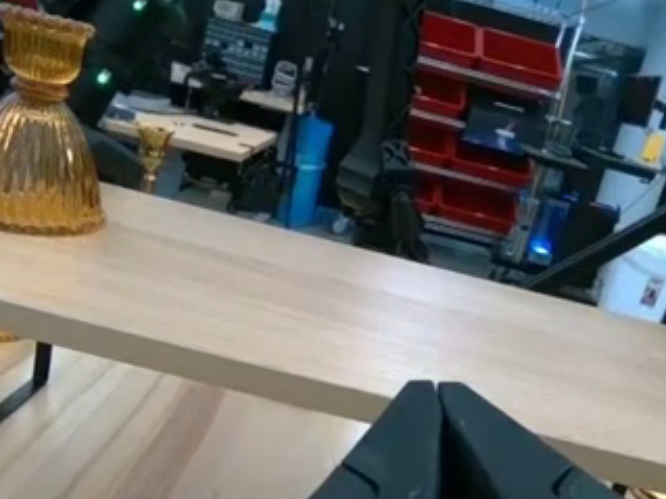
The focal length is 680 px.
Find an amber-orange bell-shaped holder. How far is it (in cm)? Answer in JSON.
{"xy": [26, 176], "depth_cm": 28.9}
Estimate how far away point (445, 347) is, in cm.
28.9
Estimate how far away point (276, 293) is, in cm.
30.2
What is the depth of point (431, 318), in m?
0.32
